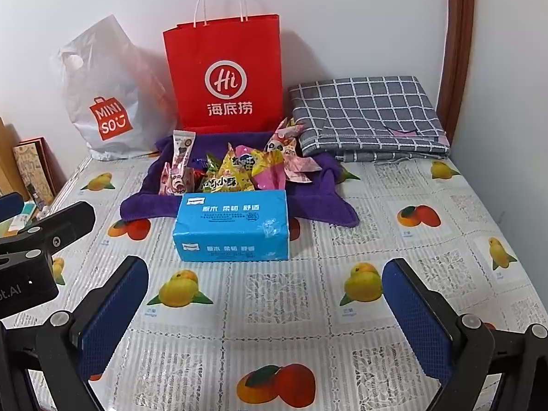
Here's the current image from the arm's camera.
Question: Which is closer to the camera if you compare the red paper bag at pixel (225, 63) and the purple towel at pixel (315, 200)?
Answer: The purple towel is closer to the camera.

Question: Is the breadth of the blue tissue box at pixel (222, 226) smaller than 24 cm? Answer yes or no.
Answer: Yes

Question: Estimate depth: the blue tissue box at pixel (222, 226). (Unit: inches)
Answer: 14.3 in.

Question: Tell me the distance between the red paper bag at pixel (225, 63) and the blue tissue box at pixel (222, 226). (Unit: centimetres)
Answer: About 32.8 cm apart.

